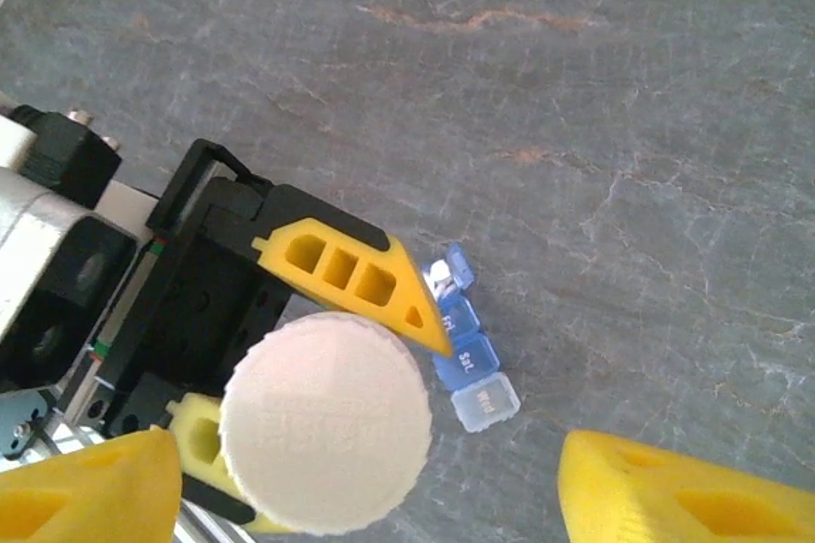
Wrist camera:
Would you mind estimating how wide the blue pill box located at (473, 359) is, in cm?
Answer:
2.6 cm
What's your best estimate of how long the blue pill box located at (473, 359) is, in cm?
Answer:
4.1 cm
I want to know how far the blue pill box located at (473, 359) is from the camera. (in cm)
Answer:
36.9 cm
